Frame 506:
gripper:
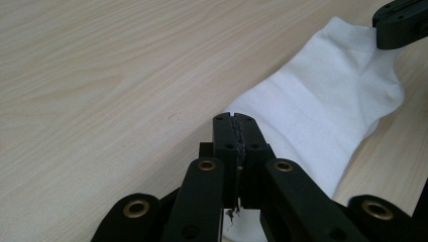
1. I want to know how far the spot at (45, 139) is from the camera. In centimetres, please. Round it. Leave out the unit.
15
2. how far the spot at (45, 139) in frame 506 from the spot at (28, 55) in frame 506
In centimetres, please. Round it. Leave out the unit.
9
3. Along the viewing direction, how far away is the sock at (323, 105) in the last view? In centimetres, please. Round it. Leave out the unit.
17
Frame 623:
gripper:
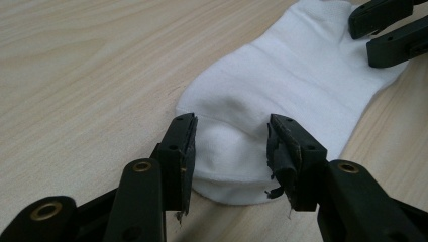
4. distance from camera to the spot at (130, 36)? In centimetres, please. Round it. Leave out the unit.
15
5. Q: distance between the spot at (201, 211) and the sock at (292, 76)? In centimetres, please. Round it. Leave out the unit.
9
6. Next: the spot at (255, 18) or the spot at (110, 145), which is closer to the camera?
spot at (110, 145)
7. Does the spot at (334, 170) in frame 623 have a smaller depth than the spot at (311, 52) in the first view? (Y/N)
Y
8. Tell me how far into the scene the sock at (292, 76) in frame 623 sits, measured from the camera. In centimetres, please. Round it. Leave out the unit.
13
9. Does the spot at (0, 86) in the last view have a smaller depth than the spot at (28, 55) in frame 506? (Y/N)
Y
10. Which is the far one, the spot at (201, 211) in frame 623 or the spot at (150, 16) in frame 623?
spot at (150, 16) in frame 623
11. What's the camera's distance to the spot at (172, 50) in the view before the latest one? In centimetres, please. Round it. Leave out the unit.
22
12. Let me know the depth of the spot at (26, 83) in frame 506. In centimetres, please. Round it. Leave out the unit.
17
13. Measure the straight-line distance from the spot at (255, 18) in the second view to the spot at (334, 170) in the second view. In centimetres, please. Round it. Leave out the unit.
15
